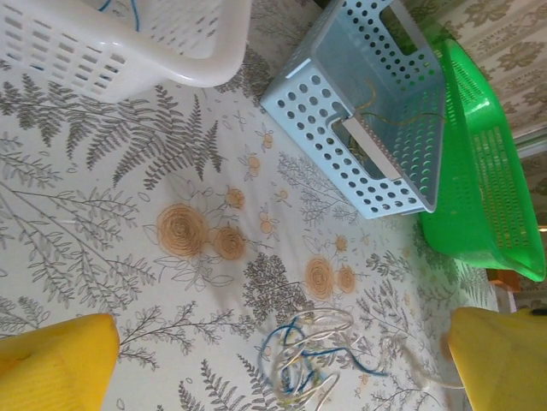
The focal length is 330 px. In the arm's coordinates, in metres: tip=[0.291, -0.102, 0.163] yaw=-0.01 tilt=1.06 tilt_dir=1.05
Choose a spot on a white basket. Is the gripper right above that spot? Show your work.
White basket: pixel (63, 55)
Spot straight below the gripper: (116, 340)
Offset right in the picture ≈ -0.068 m
Offset up in the picture ≈ 0.131 m
Picture right, in the arm's axes = (cos(yaw), sin(yaw)) = (cos(-0.01), sin(-0.01)) = (1.000, -0.010)
Picture up, in the arm's axes = (-sin(yaw), cos(yaw)) = (0.010, 1.000)
Move = offset right * picture right + offset up * picture up = -0.068 * (1.000, -0.010) + 0.131 * (0.010, 1.000) = (-0.067, 0.132) m
Goal = tip + move = (0.291, -0.102) + (-0.067, 0.132) = (0.224, 0.030) m
Length of the move = sqrt((-0.067)^2 + 0.132^2) = 0.148 m
Lined up (within 0.02 m)? 0.148 >= 0.02, so no
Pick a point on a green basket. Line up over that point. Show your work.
Green basket: pixel (483, 224)
Spot straight below the gripper: (116, 340)
Offset right in the picture ≈ 0.370 m
Offset up in the picture ≈ 0.132 m
Picture right, in the arm's axes = (cos(yaw), sin(yaw)) = (cos(-0.01), sin(-0.01)) = (1.000, -0.010)
Picture up, in the arm's axes = (-sin(yaw), cos(yaw)) = (0.010, 1.000)
Move = offset right * picture right + offset up * picture up = 0.370 * (1.000, -0.010) + 0.132 * (0.010, 1.000) = (0.371, 0.128) m
Goal = tip + move = (0.291, -0.102) + (0.371, 0.128) = (0.662, 0.026) m
Length of the move = sqrt(0.371^2 + 0.128^2) = 0.392 m
Already lined up (within 0.02 m)? 0.392 >= 0.02, so no
